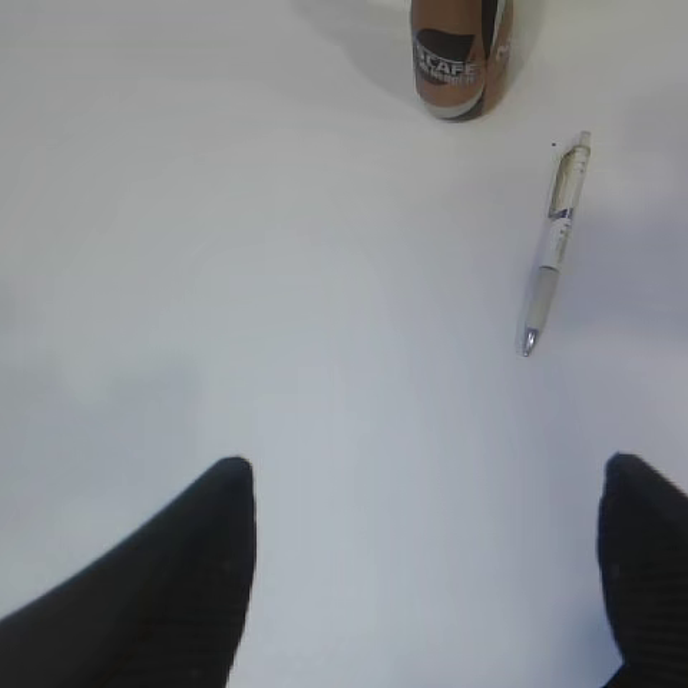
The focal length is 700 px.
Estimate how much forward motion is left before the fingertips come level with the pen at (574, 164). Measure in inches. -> Around 13.2 in
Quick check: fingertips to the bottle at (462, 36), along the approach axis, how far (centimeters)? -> Around 29.8 cm
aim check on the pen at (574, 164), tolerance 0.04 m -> Nope
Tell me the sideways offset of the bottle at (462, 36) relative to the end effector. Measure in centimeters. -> Right 2.1 cm
